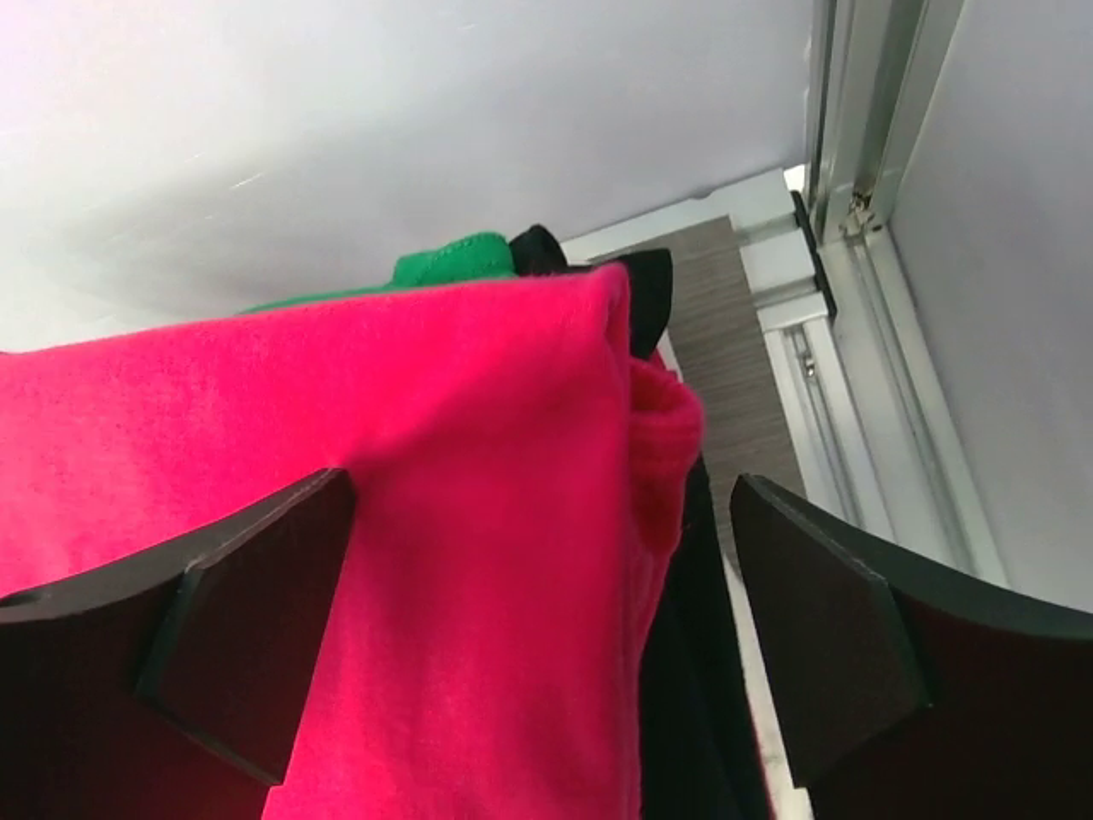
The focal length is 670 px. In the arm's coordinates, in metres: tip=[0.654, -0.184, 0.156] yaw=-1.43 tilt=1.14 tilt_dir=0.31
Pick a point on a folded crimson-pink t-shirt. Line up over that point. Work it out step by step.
Folded crimson-pink t-shirt: pixel (461, 513)
Spot straight below the gripper: (536, 489)
Gap right in the picture ~ -0.009 m
Gap up in the picture ~ -0.007 m
Picture right, in the arm's axes = (cos(yaw), sin(yaw)) = (cos(-1.43), sin(-1.43)) = (0.140, -0.990)
Picture up, in the arm's axes = (-sin(yaw), cos(yaw)) = (0.990, 0.140)
Move = gap right * picture right + gap up * picture up = -0.009 * (0.140, -0.990) + (-0.007) * (0.990, 0.140) = (-0.008, 0.008) m
Target = tip + move = (0.654, -0.184) + (-0.008, 0.008) = (0.646, -0.176) m
Length of the move = sqrt((-0.008)**2 + 0.008**2) = 0.011 m
Lined up to begin with (within 0.02 m)? 0.011 < 0.02, so yes
